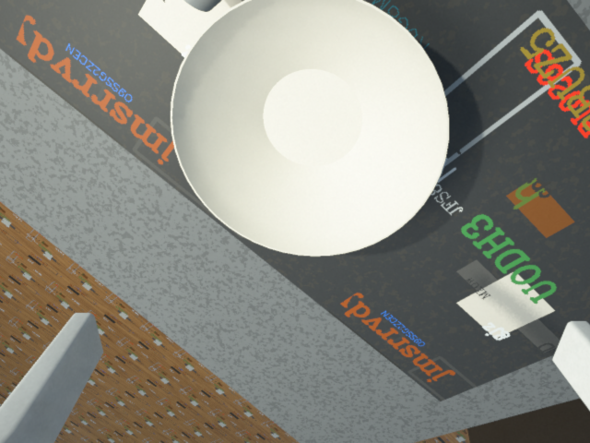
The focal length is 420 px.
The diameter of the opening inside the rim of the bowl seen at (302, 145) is 6.2 in.
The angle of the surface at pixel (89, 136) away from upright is 90 degrees.
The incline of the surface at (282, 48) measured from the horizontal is 38 degrees.
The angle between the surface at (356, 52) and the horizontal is 39 degrees.
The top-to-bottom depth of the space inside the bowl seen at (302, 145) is 1.6 in.
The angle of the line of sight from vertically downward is 34 degrees.
